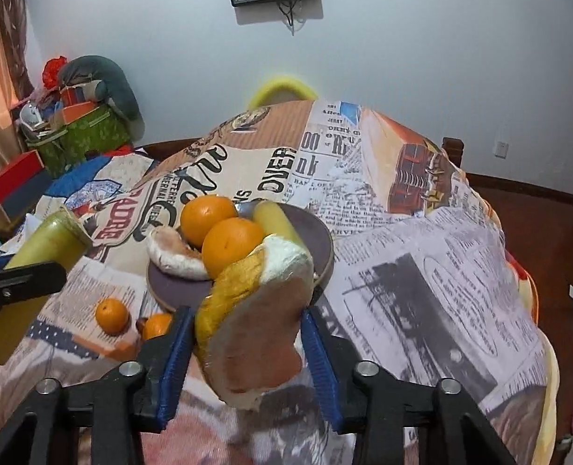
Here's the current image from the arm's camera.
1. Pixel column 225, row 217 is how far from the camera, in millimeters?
301 mm
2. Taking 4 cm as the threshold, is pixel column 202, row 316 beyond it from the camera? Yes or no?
Yes
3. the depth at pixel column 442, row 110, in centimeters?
123.6 cm
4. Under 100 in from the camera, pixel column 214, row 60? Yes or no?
Yes
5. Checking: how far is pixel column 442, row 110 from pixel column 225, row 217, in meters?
1.419 m
